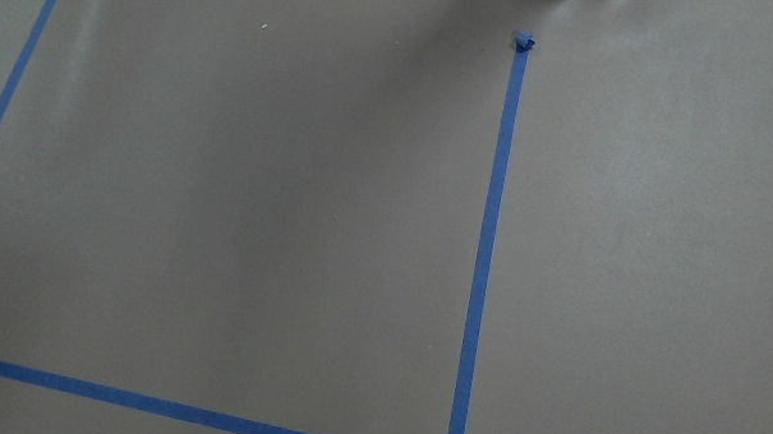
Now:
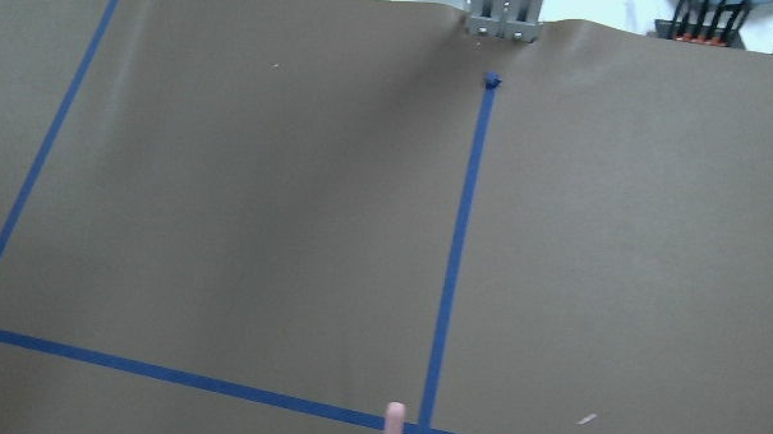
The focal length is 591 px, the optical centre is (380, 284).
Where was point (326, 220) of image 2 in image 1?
[328, 212]
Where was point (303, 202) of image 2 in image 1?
[300, 190]
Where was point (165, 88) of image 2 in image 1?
[133, 55]
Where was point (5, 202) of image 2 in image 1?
out of view
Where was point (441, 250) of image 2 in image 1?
[468, 248]
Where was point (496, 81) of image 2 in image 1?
[529, 42]
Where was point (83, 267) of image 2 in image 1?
[36, 271]
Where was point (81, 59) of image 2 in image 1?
[33, 21]
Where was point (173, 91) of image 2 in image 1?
[142, 58]
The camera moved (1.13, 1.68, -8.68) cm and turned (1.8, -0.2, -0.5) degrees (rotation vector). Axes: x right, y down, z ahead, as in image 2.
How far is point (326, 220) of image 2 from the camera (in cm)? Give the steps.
Same point in image 1: (328, 212)
Lens distortion: small
With the camera's turn undone = (328, 212) rotated by (-1.8, 0.2, 0.5) degrees = (331, 230)
Parallax in y = 230 - 220 = 10 px
Pixels from centre = 230 - 284 = -54 px
Depth = (focal length * move down - pixels from centre * move ahead) / parallax = (591 * 1.68 - (-54) * (-8.68)) / 10 = (992.88 - 468.72) / 10 = 524.16 / 10 = 52.4 cm
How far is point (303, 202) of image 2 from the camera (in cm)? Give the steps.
Same point in image 1: (300, 190)
Lens distortion: small
With the camera's turn undone = (300, 190) rotated by (-1.8, 0.2, 0.5) degrees = (303, 208)
Parallax in y = 208 - 202 = 6 px, too small to triangulate
Depth ~ 52.1 cm
